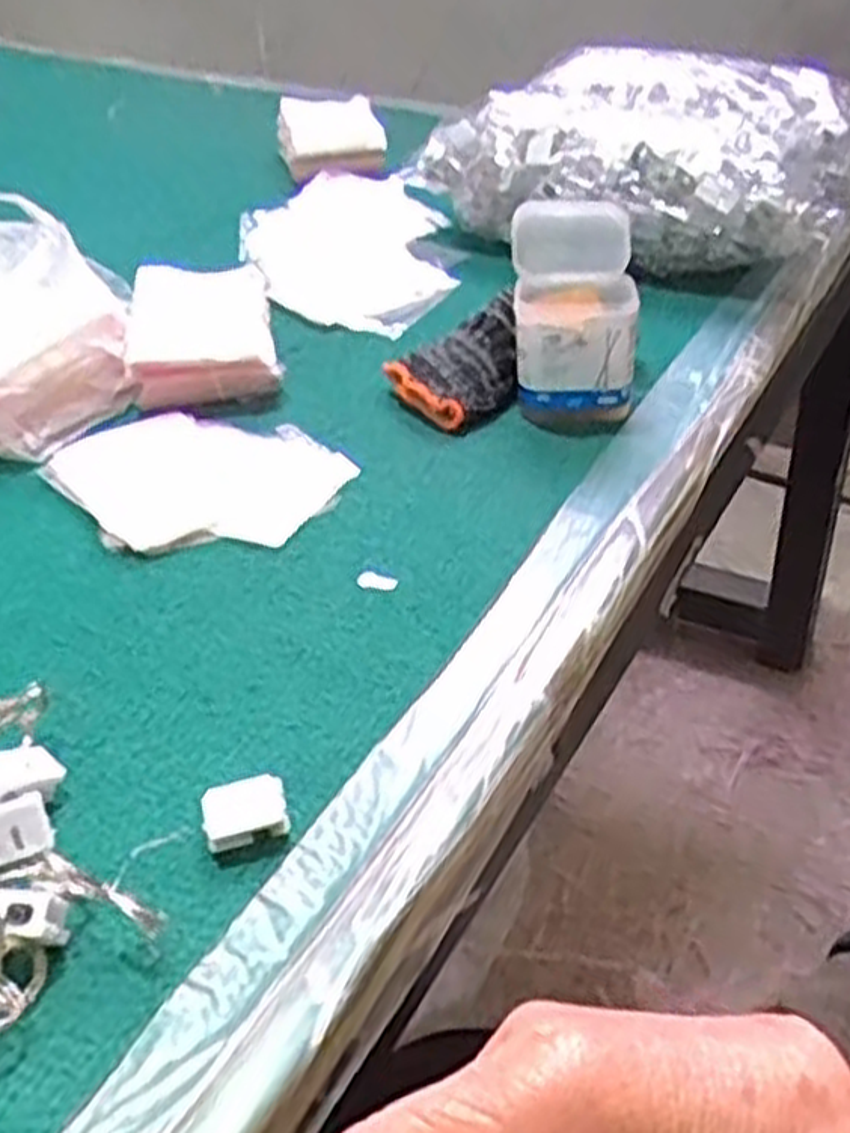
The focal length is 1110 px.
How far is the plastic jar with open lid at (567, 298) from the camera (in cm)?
61.9
